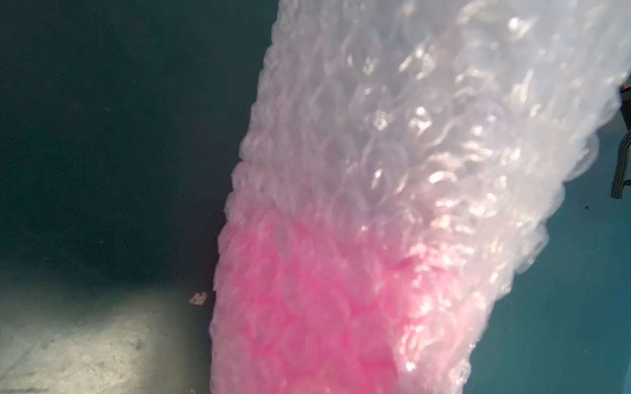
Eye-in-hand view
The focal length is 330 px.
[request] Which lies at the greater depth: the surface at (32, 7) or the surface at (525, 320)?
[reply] surface at (525, 320)
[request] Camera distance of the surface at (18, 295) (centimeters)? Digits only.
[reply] 11.0
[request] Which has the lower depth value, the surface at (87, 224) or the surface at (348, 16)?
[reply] surface at (348, 16)
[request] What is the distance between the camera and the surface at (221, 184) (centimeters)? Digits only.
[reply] 13.5
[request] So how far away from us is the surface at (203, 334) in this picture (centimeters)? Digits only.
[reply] 14.2
